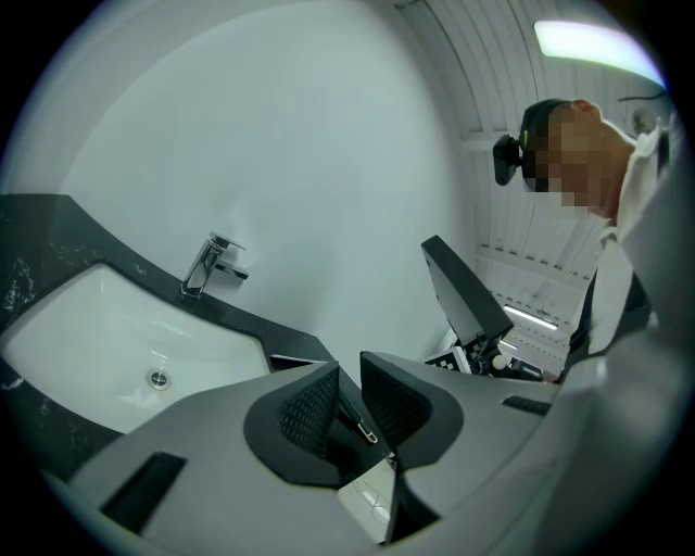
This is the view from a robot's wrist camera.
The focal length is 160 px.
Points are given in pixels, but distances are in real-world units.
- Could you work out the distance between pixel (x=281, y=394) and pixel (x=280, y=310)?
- about 54.0 centimetres
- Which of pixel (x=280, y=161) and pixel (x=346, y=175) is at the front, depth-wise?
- pixel (x=280, y=161)
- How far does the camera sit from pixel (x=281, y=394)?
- about 6.0 centimetres
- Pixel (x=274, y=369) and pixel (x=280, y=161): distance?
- about 55.6 centimetres
